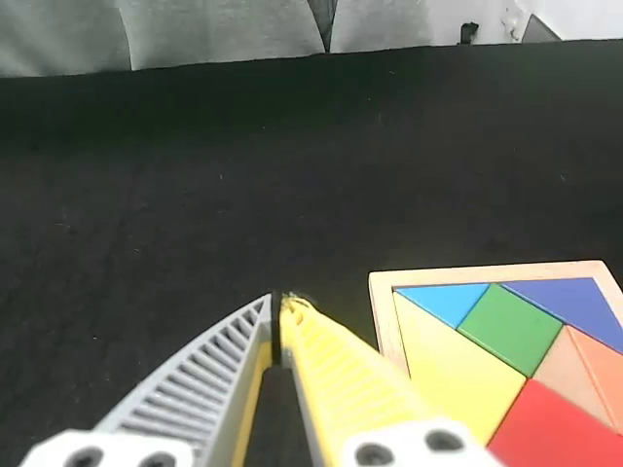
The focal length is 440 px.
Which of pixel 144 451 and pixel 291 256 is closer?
pixel 144 451

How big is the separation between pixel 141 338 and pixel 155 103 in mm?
208

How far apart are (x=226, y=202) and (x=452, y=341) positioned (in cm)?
15.3

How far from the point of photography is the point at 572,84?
32.7 centimetres

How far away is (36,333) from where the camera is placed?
22.2 centimetres

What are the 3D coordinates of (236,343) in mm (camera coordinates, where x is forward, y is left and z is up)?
(107, 16, -28)

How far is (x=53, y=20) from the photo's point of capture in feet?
1.275

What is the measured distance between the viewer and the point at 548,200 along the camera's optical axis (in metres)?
0.256

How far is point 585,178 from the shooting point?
0.874 feet

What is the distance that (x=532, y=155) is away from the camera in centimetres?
28.1

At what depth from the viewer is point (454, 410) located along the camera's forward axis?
0.596 feet

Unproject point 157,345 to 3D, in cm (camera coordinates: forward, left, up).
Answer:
(21.4, 6.9, -5.7)

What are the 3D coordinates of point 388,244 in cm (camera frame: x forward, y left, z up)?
(24.3, -4.8, -0.9)

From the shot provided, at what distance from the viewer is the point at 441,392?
0.611 feet

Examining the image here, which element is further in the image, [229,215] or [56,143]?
[56,143]

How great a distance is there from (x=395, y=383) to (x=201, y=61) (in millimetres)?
399

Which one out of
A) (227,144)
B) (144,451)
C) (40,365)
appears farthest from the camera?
(227,144)

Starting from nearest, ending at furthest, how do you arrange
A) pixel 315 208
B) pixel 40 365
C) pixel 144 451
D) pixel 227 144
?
pixel 144 451
pixel 40 365
pixel 315 208
pixel 227 144

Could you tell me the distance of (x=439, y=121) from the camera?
0.310m

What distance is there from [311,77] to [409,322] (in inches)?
9.05

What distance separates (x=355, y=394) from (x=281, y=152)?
0.234 m

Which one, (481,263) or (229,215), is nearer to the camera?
(481,263)

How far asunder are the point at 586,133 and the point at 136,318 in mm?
299
